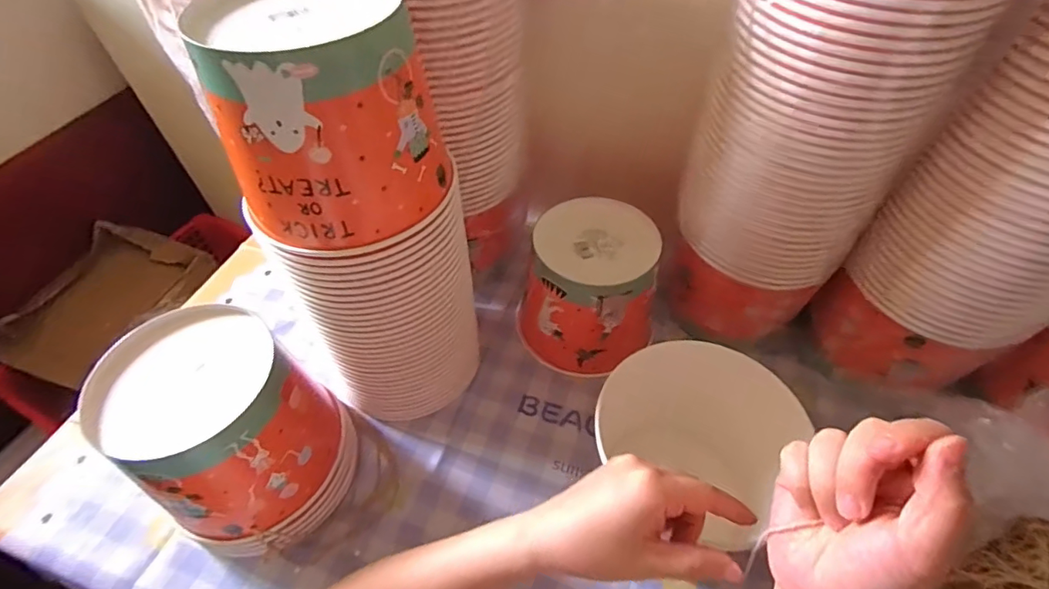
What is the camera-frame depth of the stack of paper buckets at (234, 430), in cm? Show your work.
Opposite edges: (123, 335), (317, 527)
True span across the view ≈ 23.2 cm
Span in pixels = √((317 − 123)² + (527 − 335)²) = 273 px
Focal length ≈ 520 px
Distance from the camera = focal length × true span ÷ span in pixels = 520 × 23.2 ÷ 273 = 44.2 cm
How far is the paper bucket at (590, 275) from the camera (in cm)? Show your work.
Opposite edges: (589, 197), (589, 376)
True span across the view ≈ 19.7 cm
Span in pixels = 376 − 197 = 179 px
Distance from the camera = focal length × true span ÷ span in pixels = 520 × 19.7 ÷ 179 = 57.2 cm
